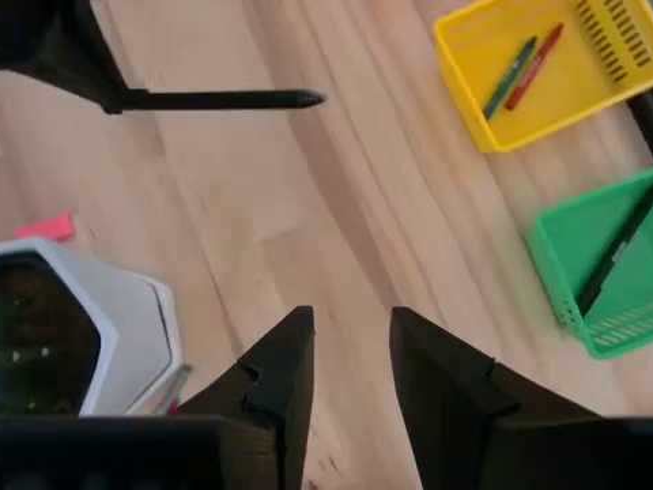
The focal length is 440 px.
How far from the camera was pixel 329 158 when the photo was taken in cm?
38.4

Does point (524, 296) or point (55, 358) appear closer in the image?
point (55, 358)

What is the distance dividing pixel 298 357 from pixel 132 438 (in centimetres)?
4.3

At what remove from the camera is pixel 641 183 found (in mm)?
344

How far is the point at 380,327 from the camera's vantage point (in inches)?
14.62

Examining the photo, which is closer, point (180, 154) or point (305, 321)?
point (305, 321)

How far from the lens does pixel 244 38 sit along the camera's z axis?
394 mm

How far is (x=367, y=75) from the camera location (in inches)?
15.40

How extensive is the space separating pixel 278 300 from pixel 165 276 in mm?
99

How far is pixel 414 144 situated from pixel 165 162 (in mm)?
218

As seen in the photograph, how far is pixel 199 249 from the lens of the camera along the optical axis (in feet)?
1.236

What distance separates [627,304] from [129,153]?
1.455 ft

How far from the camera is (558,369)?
0.369m

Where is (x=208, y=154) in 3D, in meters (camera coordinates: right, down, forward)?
(-0.103, -0.079, 0.384)

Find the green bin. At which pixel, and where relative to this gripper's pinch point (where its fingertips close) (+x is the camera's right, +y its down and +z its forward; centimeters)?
(645, 252), offset (26.0, -1.3, 26.5)

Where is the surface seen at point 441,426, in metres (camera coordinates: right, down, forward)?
(0.020, 0.031, 0.076)

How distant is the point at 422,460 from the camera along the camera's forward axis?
0.279 feet

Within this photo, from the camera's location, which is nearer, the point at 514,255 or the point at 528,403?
the point at 528,403
